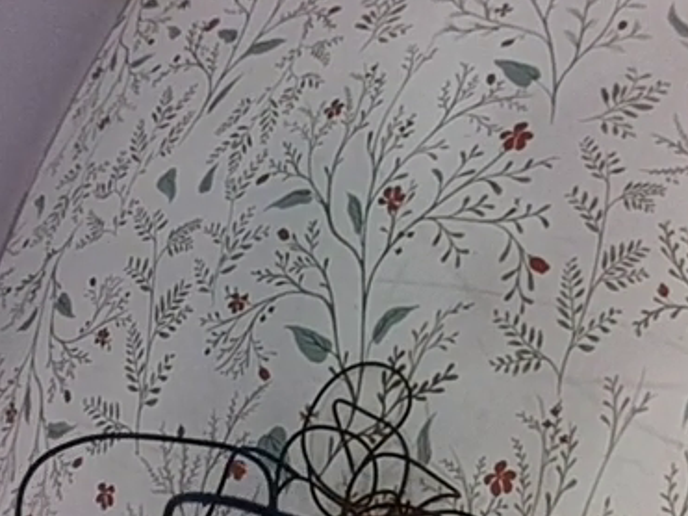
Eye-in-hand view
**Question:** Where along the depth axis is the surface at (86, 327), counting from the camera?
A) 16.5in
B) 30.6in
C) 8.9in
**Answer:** A)

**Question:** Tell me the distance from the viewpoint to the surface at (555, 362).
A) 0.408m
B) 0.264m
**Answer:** B)

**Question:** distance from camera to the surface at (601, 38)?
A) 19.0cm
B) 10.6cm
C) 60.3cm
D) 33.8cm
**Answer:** D)

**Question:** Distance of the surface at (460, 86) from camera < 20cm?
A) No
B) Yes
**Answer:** A)

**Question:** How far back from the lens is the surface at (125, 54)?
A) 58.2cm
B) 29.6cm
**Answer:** A)

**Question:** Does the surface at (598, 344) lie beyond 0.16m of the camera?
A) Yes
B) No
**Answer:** A)

